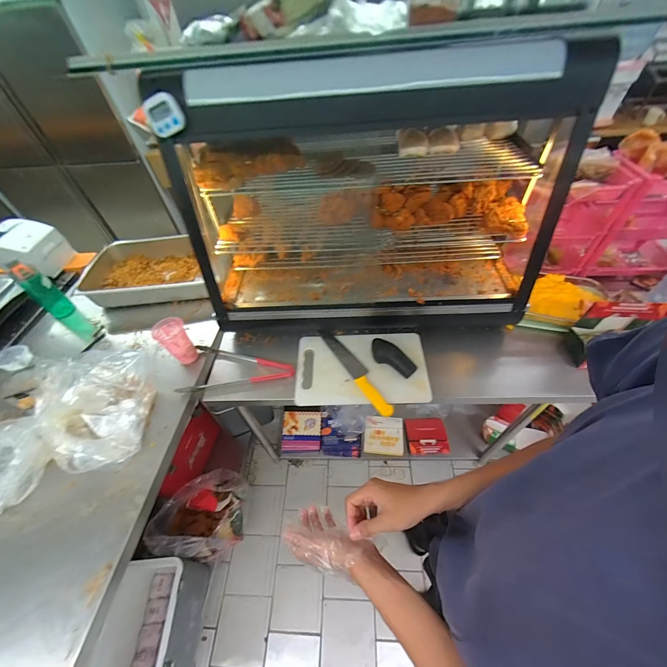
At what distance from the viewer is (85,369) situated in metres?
0.773

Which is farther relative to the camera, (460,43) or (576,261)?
(576,261)

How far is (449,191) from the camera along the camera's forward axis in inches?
32.66

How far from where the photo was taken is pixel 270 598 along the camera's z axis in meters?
1.239

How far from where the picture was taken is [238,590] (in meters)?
1.253

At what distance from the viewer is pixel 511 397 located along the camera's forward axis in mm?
805

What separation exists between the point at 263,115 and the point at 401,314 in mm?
574

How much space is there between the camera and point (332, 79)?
2.175 ft

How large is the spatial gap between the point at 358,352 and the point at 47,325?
46.06 inches

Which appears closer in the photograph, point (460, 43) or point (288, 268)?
point (460, 43)

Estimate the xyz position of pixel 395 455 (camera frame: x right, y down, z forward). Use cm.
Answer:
(28.5, 56.2, 137.0)

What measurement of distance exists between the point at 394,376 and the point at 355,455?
0.717 m

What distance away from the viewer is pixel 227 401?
840 mm

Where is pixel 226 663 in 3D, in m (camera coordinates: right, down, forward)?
(-0.407, 1.257, 1.133)

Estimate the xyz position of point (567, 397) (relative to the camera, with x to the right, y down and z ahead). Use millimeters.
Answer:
(619, 169, 785)

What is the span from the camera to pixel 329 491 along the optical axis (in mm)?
1458

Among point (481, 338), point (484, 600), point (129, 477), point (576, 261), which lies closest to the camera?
point (484, 600)

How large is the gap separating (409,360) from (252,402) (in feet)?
1.504

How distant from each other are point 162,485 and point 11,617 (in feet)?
1.908

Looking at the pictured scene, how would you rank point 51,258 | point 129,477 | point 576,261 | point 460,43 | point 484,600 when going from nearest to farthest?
point 484,600
point 460,43
point 129,477
point 576,261
point 51,258

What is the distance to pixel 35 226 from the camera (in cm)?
127.1

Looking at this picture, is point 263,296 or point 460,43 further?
point 263,296

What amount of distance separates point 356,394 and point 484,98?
2.314 feet
